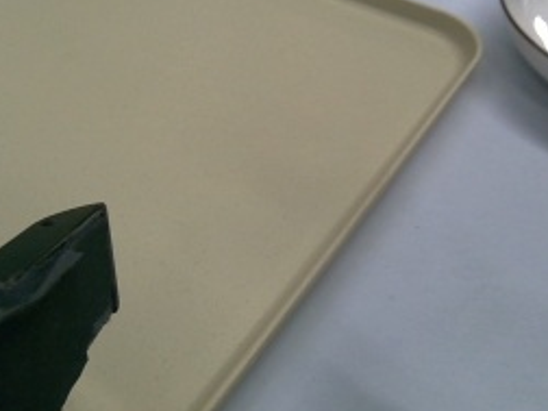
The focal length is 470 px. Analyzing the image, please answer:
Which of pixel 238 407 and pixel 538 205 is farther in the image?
pixel 538 205

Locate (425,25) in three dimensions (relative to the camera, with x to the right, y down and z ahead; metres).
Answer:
(0.086, -0.103, 0.260)

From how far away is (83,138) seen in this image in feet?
0.734

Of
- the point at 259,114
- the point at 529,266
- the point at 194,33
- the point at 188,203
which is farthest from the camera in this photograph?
the point at 194,33

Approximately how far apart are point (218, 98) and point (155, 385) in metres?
0.138

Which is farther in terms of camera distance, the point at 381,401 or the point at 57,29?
the point at 57,29

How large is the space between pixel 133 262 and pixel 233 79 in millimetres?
112

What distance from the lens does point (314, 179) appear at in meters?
0.202

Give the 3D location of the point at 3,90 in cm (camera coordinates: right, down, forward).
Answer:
(-13.8, -5.9, 24.8)

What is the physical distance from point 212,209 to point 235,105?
6.4 cm

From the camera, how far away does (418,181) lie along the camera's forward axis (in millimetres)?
199

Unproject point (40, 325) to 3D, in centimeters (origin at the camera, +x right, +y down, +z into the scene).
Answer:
(-3.2, 1.6, 6.7)

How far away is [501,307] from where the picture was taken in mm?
164

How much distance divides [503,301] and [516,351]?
0.060 ft

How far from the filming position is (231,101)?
23.5 centimetres

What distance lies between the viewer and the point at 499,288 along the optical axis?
16.8 cm

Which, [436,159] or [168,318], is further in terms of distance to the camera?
[436,159]

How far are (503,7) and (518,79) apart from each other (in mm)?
39

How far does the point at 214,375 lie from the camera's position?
155 mm

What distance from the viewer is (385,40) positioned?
0.259m

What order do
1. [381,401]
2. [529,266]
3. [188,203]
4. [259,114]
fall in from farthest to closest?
[259,114] > [188,203] > [529,266] > [381,401]

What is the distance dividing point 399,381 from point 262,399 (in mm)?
44

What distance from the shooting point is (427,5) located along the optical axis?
0.259 m
